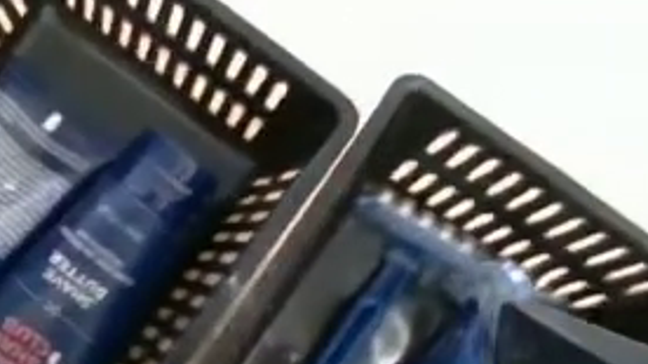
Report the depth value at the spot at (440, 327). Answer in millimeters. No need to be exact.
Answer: 242 millimeters
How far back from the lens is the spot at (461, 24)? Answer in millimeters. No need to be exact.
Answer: 273 millimeters
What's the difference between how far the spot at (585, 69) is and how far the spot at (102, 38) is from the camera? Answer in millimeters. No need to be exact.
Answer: 51 millimeters
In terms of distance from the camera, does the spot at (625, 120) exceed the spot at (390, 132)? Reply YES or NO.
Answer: YES
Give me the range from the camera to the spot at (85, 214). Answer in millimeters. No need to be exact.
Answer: 224 millimeters
